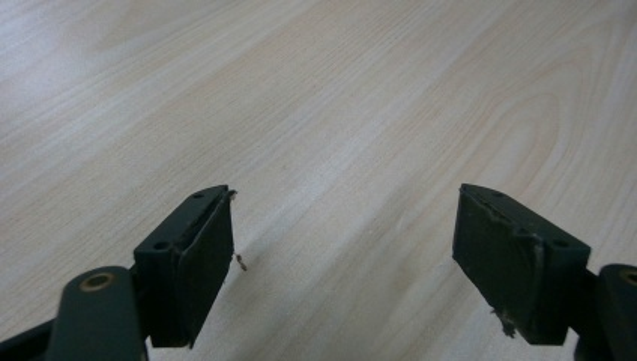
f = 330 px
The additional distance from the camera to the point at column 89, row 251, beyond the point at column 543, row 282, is 52 millimetres.
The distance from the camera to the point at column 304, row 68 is 161 millimetres.
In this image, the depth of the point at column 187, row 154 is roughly 136 millimetres.
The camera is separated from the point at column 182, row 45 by 165 millimetres.
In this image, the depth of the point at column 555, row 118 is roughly 153 millimetres.
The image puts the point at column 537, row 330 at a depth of 66 millimetres.
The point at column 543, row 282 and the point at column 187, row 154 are 126 millimetres apart.
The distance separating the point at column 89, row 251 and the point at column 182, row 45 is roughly 107 millimetres.
